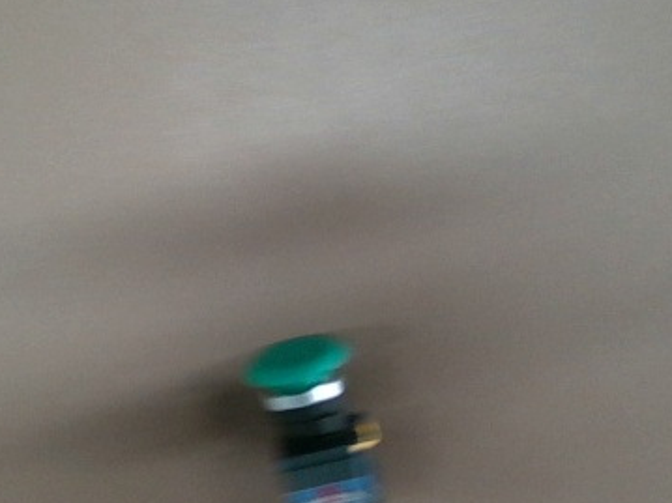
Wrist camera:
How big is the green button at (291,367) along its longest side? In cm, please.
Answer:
4.3cm
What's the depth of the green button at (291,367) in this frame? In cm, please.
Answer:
27.8cm
